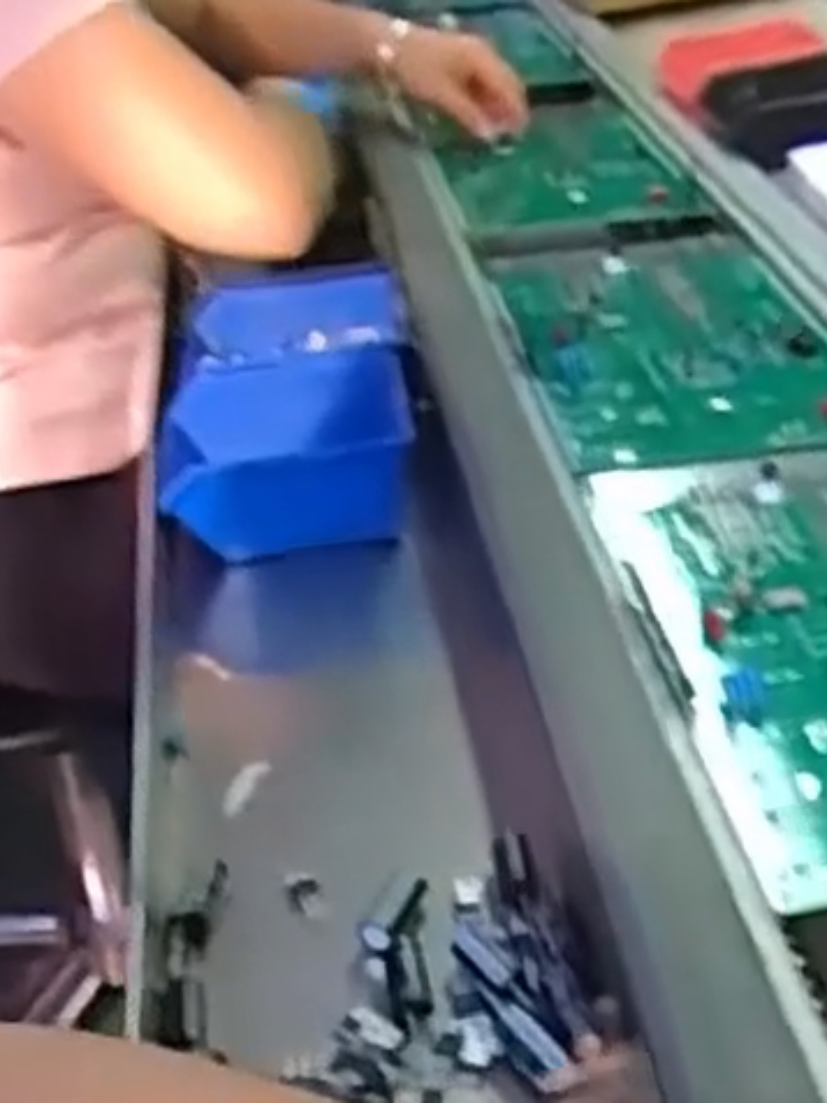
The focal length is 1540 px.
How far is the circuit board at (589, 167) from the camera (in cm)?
127.2
